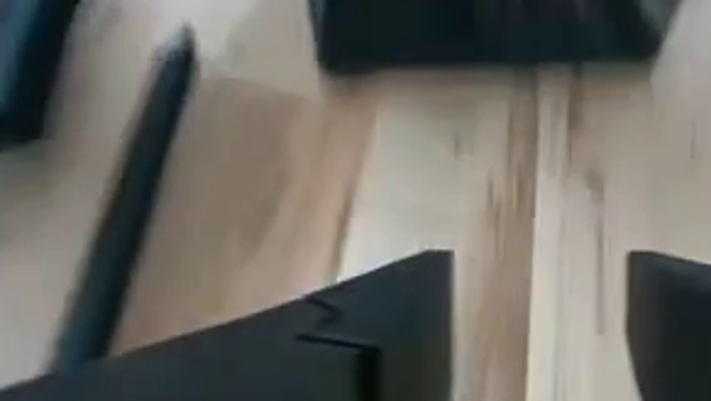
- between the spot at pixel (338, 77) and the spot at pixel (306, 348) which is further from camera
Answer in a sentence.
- When the spot at pixel (338, 77) and the spot at pixel (306, 348) are compared by camera distance, the farther is the spot at pixel (338, 77).
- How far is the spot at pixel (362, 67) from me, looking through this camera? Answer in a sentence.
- The distance between the lens and the spot at pixel (362, 67) is 0.229m.
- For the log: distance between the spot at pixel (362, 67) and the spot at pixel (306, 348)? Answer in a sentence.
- The direct distance between the spot at pixel (362, 67) and the spot at pixel (306, 348) works out to 0.172m.
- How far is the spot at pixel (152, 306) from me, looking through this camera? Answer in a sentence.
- The distance between the lens and the spot at pixel (152, 306) is 0.182m.
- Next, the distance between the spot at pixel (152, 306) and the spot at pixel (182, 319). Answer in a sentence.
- Measured in 3D, the distance from the spot at pixel (152, 306) to the spot at pixel (182, 319) is 0.007m.
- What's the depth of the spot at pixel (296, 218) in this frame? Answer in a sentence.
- From where the picture was taken, the spot at pixel (296, 218) is about 0.199m away.
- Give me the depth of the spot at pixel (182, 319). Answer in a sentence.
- Seen from the camera, the spot at pixel (182, 319) lies at a depth of 0.181m.
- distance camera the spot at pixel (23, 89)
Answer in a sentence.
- In camera coordinates, the spot at pixel (23, 89) has a depth of 0.178m.
